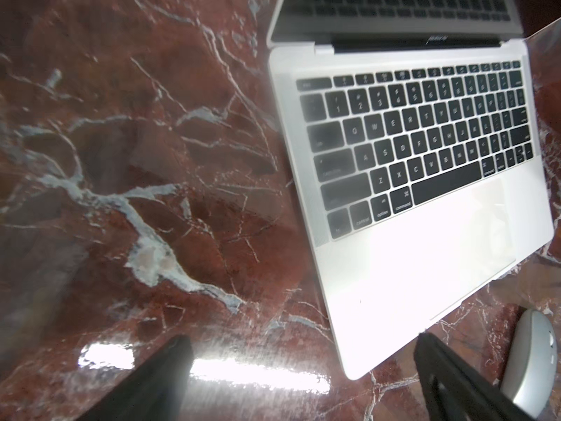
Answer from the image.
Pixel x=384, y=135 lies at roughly 17.2cm from the camera.
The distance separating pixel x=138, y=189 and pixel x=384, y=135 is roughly 16.4cm.
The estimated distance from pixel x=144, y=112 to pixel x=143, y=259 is 7.3cm.
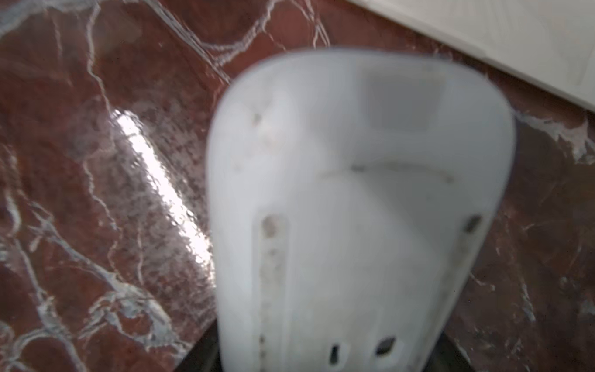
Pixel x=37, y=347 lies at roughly 14.7cm from the camera.
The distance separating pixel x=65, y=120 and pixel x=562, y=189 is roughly 22.4cm.
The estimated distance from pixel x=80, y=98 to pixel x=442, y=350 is 16.3cm.
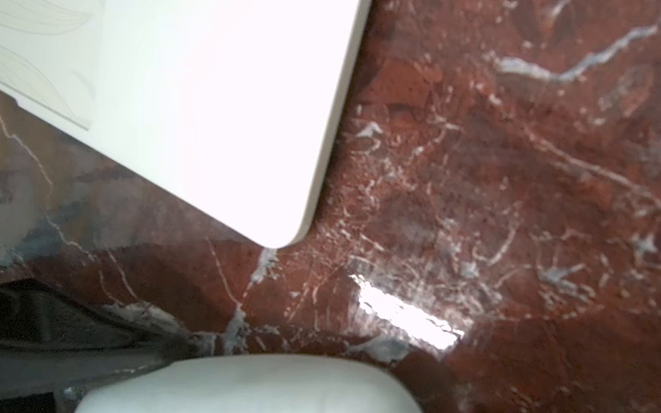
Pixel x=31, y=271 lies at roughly 20.2cm from the camera.
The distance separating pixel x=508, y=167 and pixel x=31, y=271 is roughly 20.6cm.
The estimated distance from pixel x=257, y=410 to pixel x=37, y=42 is 13.9cm.
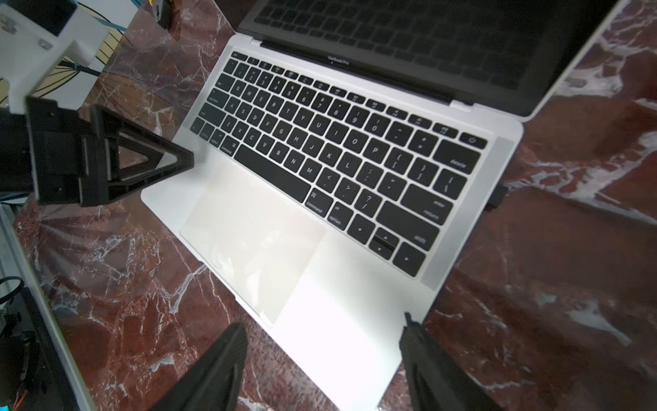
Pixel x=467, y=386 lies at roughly 6.2cm from the camera.
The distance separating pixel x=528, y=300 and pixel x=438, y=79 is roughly 14.8cm.
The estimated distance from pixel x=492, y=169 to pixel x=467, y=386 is 13.3cm.
